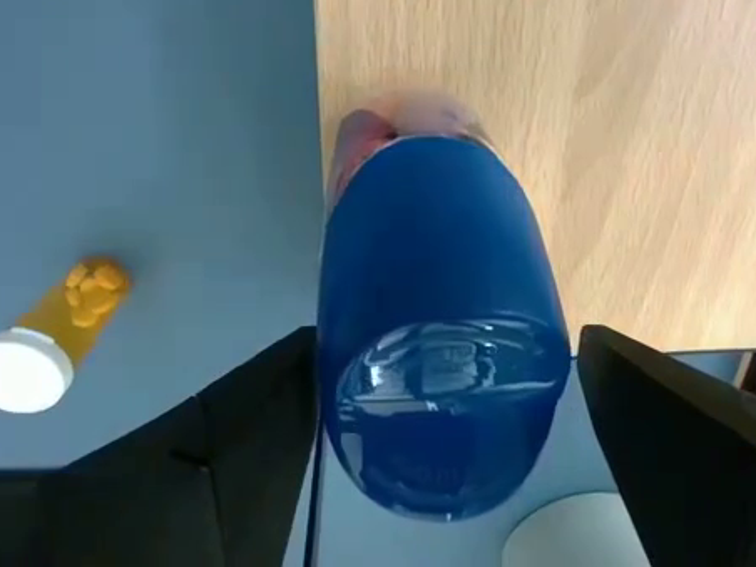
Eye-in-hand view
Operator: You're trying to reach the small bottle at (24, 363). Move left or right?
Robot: Left
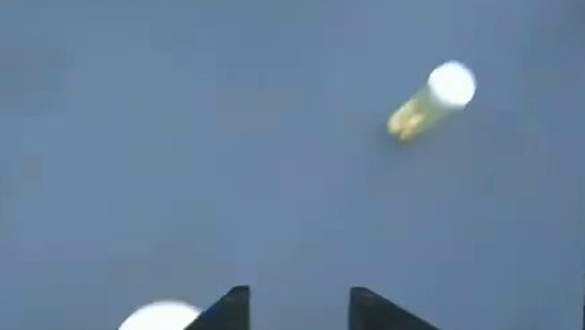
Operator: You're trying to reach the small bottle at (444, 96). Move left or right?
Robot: Right
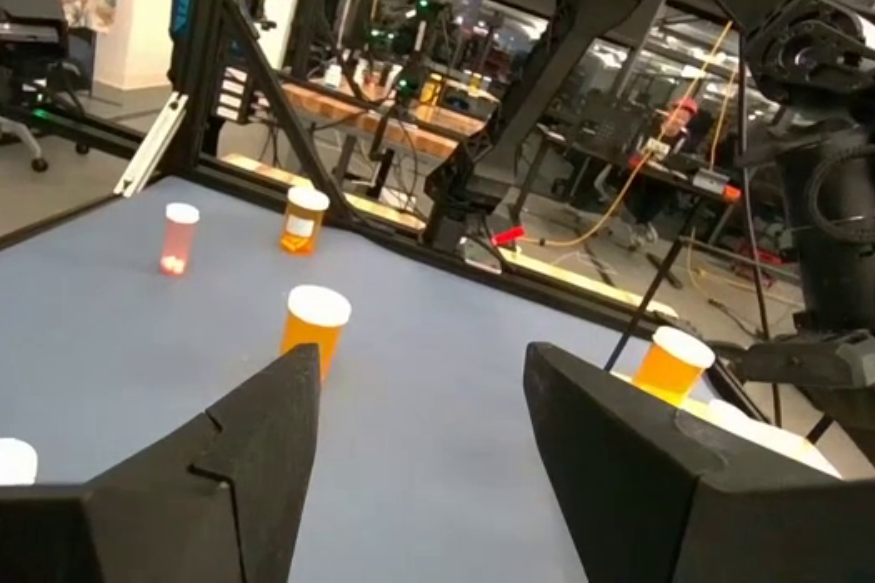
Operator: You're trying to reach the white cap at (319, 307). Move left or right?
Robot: Left
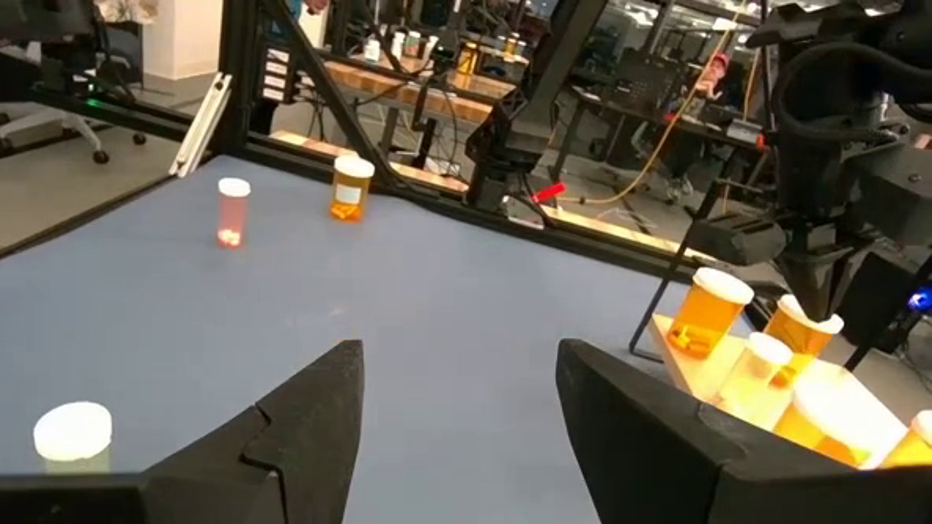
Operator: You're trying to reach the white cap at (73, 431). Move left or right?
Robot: Left
